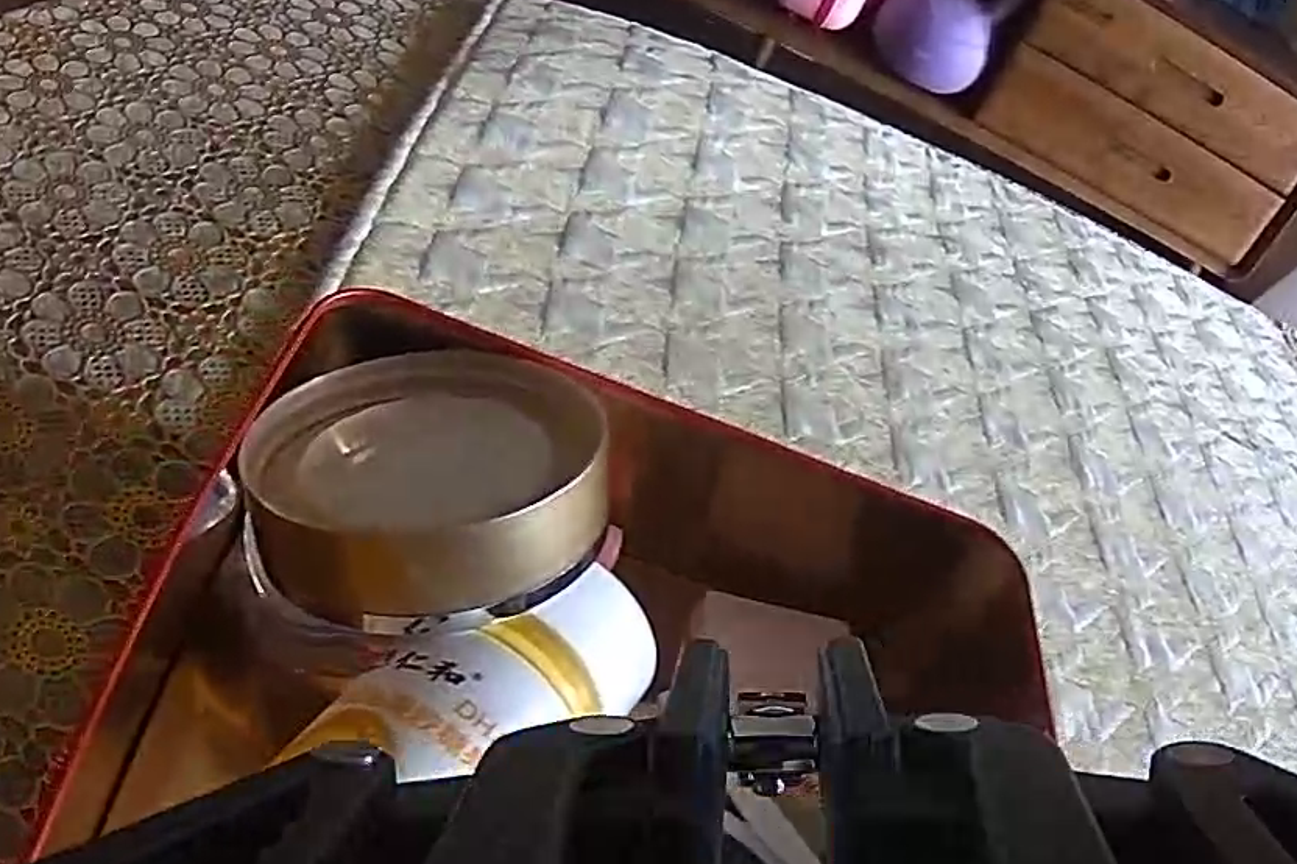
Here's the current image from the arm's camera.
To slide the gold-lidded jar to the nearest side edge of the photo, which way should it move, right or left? Left.
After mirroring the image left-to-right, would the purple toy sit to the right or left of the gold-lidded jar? Left.
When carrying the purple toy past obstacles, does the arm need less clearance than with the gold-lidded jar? No.
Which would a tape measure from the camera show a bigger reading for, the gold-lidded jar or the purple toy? The purple toy.
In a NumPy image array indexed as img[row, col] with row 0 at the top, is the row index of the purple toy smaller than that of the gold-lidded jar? Yes.
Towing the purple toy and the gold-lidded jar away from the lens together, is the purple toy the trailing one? No.
